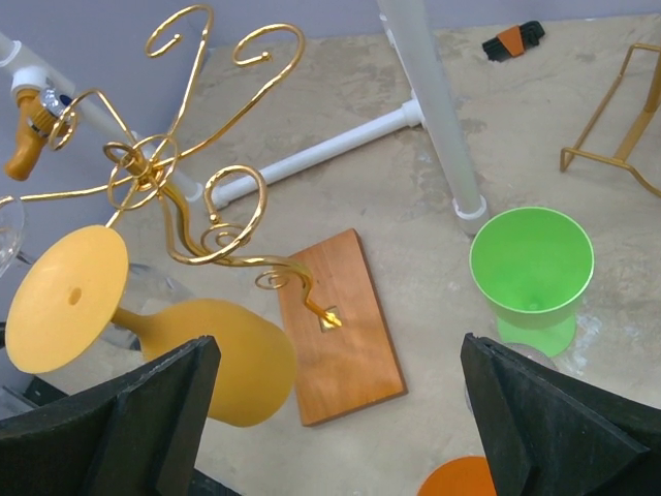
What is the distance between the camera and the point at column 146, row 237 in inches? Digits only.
29.8

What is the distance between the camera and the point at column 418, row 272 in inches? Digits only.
20.7

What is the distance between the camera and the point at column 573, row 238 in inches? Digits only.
12.4

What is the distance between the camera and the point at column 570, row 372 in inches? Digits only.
16.3

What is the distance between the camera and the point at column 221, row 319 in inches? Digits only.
11.5

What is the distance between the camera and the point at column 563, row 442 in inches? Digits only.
3.1

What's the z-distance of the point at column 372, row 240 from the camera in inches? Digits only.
22.5

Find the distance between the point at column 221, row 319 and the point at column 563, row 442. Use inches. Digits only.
9.5

